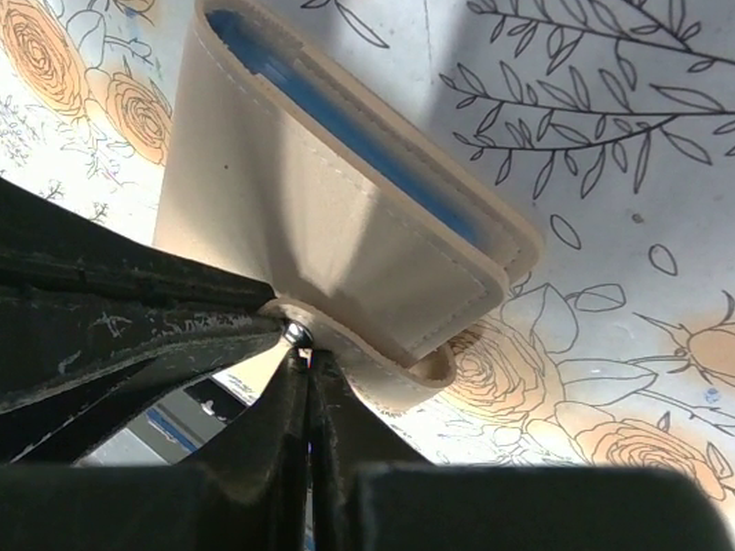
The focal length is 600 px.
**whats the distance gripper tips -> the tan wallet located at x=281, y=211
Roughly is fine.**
around 4 cm

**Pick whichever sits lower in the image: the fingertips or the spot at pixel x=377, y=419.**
the spot at pixel x=377, y=419

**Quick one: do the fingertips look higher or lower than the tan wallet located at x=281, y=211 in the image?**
lower

